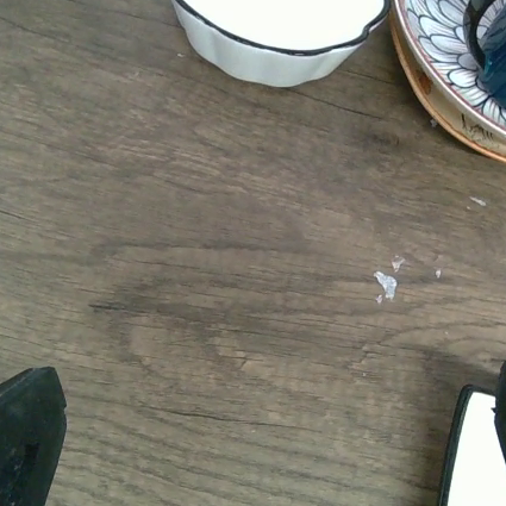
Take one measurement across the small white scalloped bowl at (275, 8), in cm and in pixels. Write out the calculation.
Actual span ≈ 12.4 cm
Opposite edges: (175, 10), (387, 10)
Span in the image = 387 − 175 = 212 px
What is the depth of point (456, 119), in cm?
27.1
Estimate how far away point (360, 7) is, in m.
0.292
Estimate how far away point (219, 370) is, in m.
0.222
